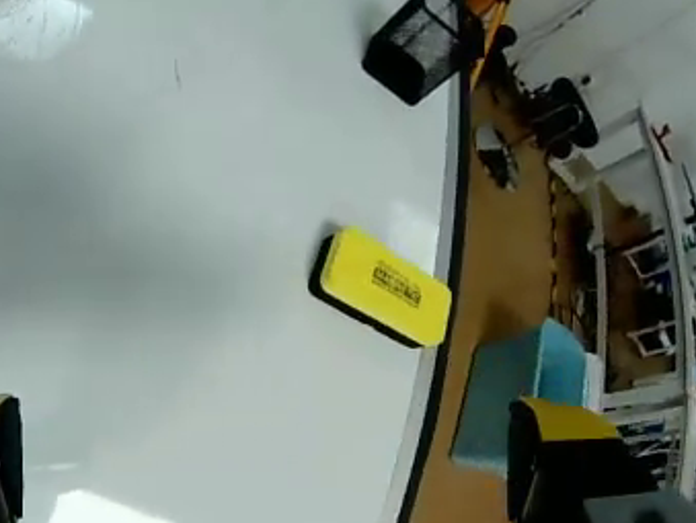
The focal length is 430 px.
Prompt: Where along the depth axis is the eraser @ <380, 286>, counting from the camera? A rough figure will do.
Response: 29 cm

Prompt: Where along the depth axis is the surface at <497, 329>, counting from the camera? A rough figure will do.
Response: 171 cm

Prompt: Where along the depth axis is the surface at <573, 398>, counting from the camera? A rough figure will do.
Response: 140 cm

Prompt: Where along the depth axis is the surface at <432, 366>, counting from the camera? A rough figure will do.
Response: 34 cm

